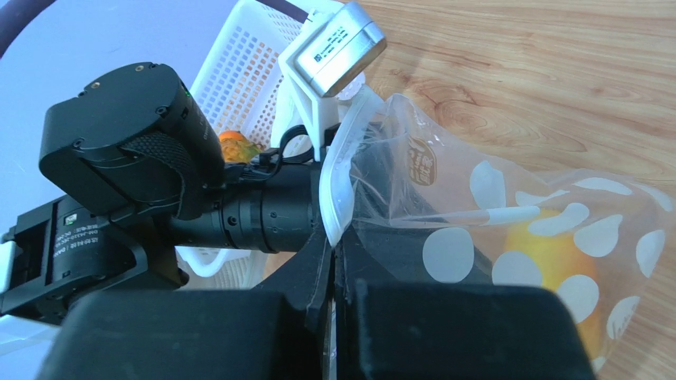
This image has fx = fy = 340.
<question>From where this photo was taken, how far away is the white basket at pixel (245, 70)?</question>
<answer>about 551 millimeters</answer>
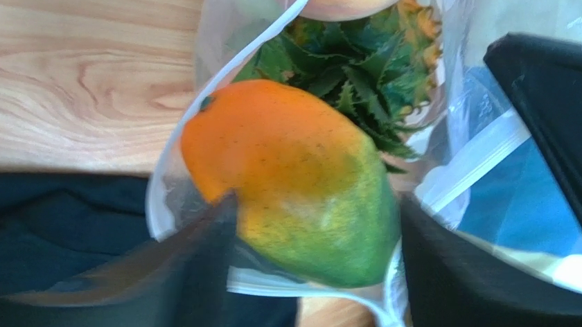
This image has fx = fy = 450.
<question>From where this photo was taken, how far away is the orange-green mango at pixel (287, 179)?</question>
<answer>about 141 millimeters</answer>
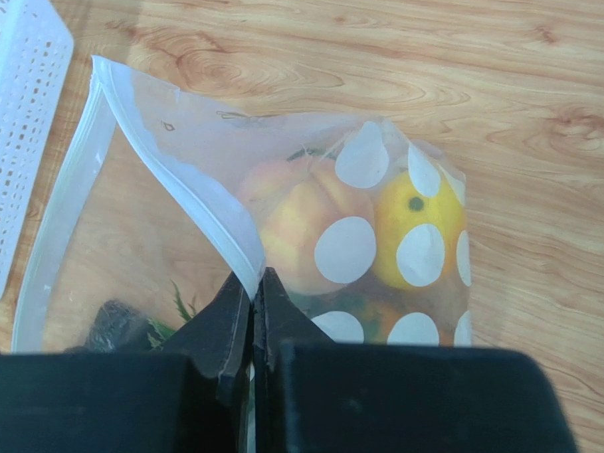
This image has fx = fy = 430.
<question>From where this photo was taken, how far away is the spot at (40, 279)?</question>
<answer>about 381 millimeters</answer>
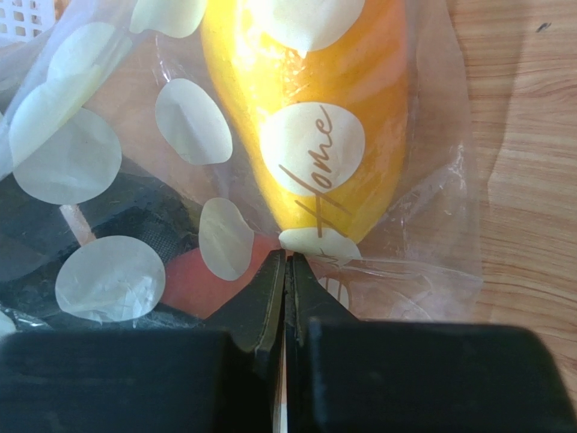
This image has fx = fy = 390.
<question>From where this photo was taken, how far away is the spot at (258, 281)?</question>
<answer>about 111 millimeters</answer>
